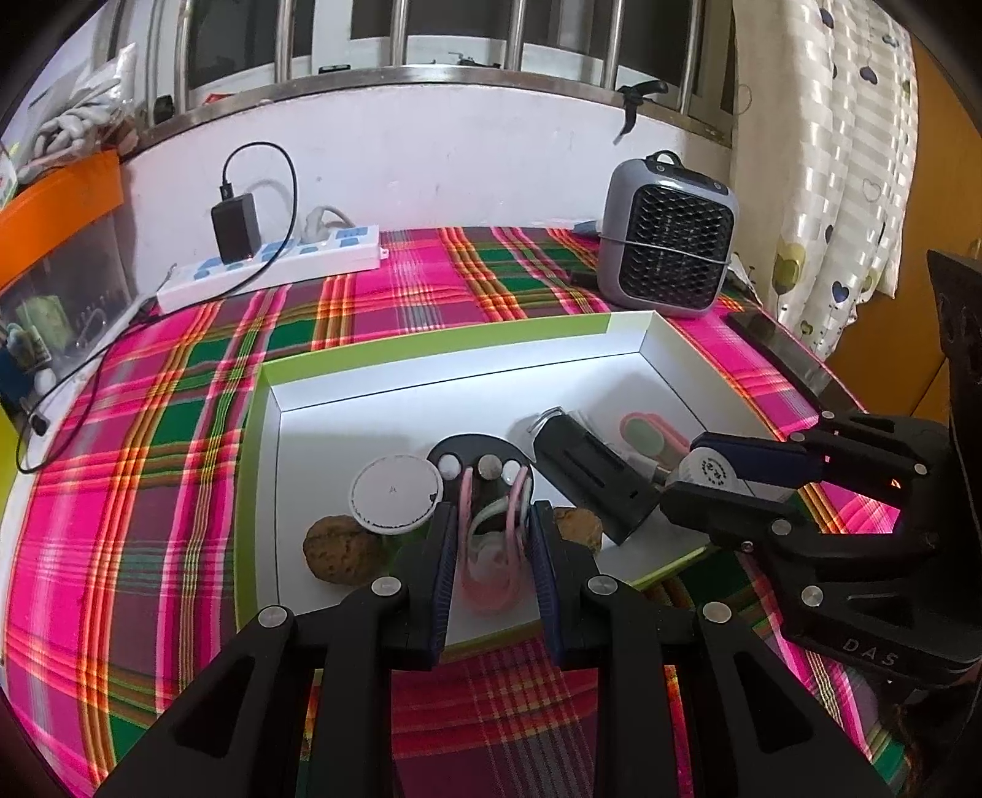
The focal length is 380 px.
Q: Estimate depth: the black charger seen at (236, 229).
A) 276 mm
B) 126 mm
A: A
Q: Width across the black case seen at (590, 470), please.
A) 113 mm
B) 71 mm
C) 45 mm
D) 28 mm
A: D
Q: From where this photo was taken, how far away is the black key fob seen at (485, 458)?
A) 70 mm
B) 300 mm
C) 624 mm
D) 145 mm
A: D
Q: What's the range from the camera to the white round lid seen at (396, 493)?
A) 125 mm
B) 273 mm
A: A
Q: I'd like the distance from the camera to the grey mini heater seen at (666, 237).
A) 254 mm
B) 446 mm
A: A
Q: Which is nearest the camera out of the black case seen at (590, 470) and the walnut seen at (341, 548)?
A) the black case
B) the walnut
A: B
